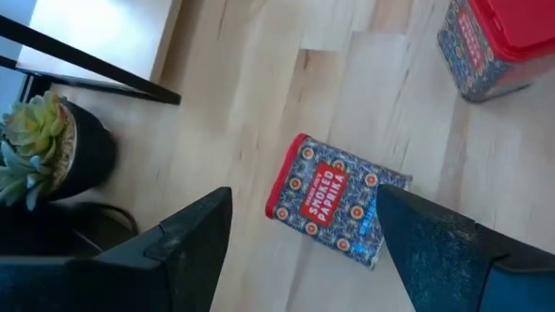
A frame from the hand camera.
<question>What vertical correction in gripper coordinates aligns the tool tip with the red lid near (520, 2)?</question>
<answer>0.071 metres up</answer>
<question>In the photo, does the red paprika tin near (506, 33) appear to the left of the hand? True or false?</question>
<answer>False</answer>
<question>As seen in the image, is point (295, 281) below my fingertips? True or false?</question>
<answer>True</answer>
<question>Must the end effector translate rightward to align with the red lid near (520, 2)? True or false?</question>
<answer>True</answer>
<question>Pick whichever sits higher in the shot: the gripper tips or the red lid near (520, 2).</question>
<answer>The red lid near (520, 2)</answer>
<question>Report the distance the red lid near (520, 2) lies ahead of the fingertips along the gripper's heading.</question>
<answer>About 0.070 metres</answer>
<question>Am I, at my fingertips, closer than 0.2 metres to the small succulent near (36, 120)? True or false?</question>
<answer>False</answer>
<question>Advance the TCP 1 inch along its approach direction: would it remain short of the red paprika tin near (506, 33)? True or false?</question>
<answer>True</answer>
